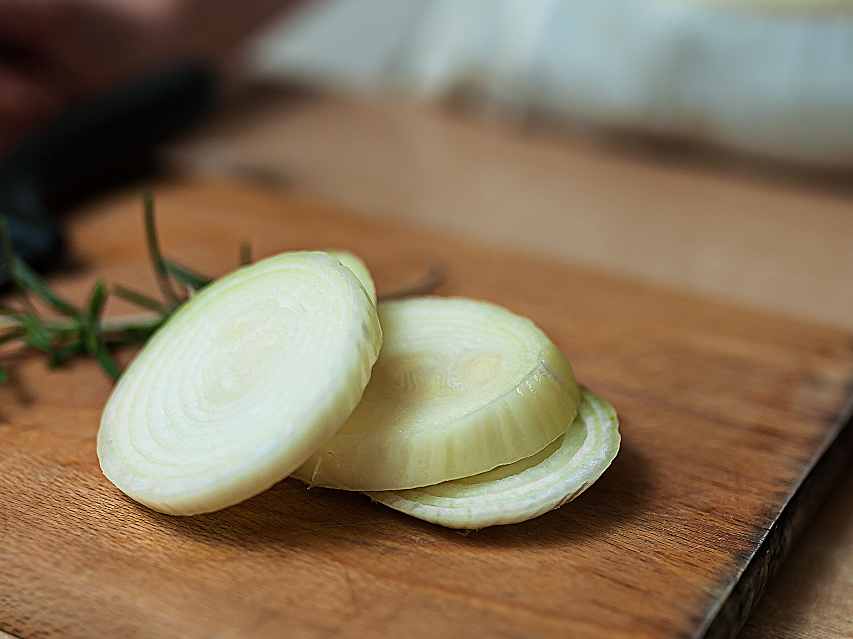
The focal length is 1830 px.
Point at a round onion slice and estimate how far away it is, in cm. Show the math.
Location: (239, 385)
Edges: (119, 486), (360, 284)
Size in the image = √((360 − 119)² + (486 − 284)²) = 314 px
True size ≈ 6.9 cm
Distance from the camera = focal length × true size ÷ size in the image = 1830 × 6.9 ÷ 314 = 40.2 cm
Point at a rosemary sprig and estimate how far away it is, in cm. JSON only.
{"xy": [62, 318], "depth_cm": 49.7}
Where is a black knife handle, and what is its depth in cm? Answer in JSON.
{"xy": [71, 162], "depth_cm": 58.9}
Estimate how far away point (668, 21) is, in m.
0.67
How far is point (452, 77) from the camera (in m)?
0.74
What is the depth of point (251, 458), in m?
0.38
